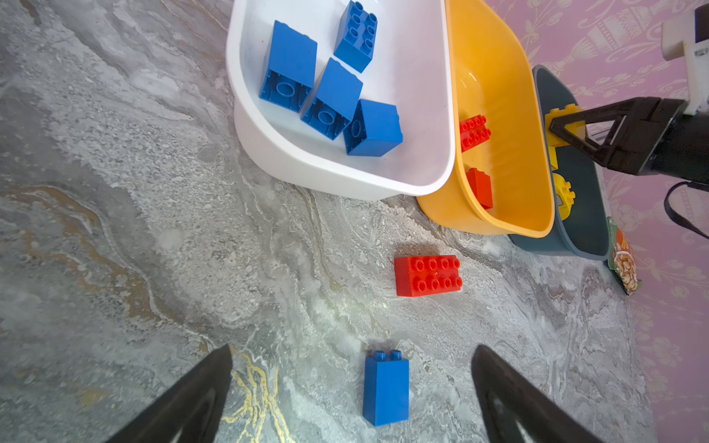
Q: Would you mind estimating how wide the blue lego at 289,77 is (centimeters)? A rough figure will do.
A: Around 3 centimeters.
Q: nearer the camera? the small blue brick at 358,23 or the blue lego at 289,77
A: The blue lego.
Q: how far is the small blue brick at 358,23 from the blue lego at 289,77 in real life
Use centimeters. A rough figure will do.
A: Around 11 centimeters.
